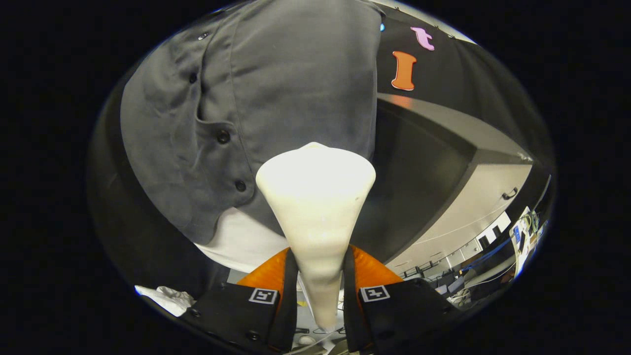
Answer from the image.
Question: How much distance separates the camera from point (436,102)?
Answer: 72 cm

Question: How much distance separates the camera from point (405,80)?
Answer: 63 cm

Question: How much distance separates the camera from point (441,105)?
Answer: 72 cm

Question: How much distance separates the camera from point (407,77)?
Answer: 61 cm

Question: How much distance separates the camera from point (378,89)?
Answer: 70 cm

